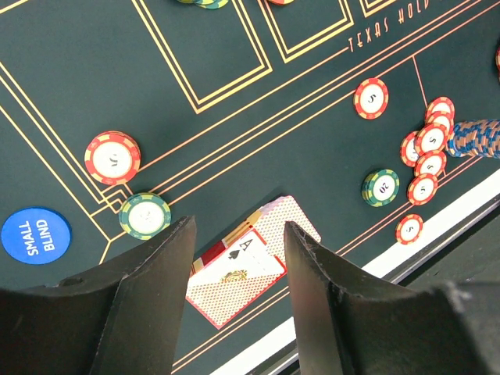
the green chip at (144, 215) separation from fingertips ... 13.3 centimetres
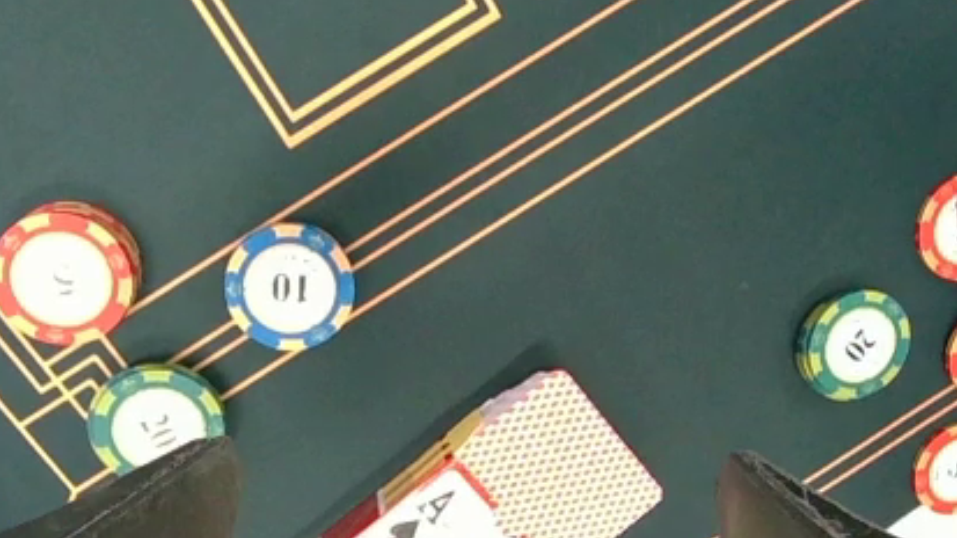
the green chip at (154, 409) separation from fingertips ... 16.9 centimetres
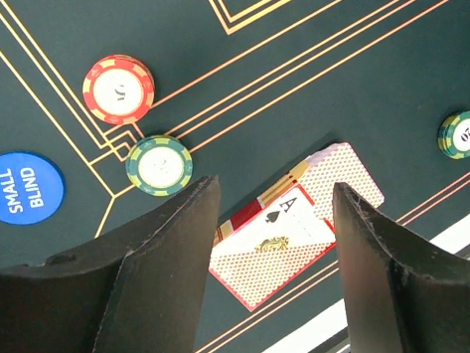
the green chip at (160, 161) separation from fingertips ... 12.8 centimetres
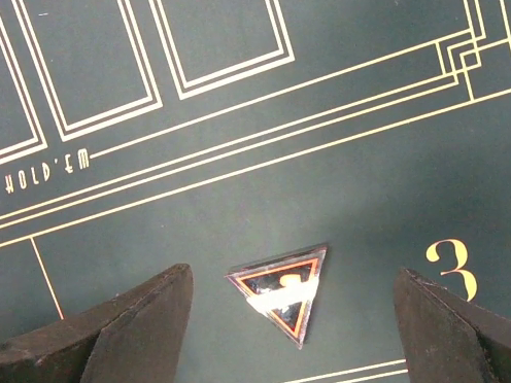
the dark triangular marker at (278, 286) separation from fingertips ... 12.2 centimetres
